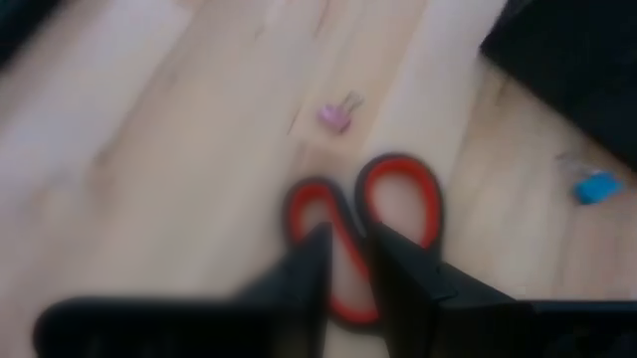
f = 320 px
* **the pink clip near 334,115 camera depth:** 16.8 cm
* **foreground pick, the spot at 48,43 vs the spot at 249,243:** The spot at 249,243
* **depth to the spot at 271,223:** 15.2 cm
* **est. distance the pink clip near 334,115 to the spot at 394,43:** 5.7 cm
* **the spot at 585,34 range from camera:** 13.6 cm
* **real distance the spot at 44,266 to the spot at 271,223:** 11.3 cm
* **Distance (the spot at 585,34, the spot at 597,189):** 6.7 cm
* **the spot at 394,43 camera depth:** 18.0 cm
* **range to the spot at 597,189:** 14.0 cm
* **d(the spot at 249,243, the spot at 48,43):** 18.8 cm
